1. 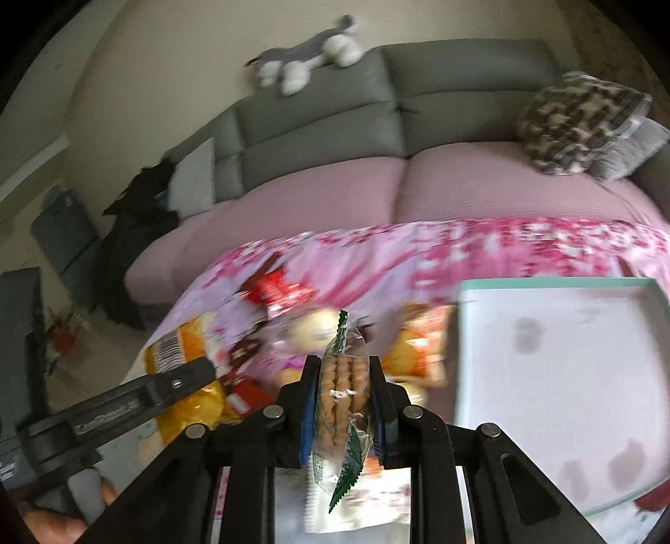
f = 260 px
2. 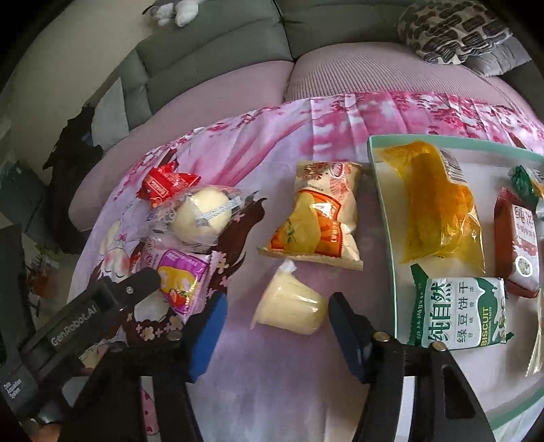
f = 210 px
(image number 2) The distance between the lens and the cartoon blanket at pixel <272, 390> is 11.3cm.
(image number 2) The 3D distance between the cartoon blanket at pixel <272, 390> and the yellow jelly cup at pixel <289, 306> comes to 6.5cm.
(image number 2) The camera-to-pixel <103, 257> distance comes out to 24.7cm.
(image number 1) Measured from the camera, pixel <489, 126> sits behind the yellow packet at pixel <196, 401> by 49.8cm.
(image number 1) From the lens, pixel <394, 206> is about 56.2cm away.
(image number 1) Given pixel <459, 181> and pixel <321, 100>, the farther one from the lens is pixel <321, 100>.
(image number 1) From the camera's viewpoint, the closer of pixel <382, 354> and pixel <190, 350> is pixel <190, 350>.
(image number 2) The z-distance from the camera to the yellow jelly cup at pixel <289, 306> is 10.9cm.
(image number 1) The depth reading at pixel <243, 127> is 103.8cm.
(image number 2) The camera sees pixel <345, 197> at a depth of 13.3cm.
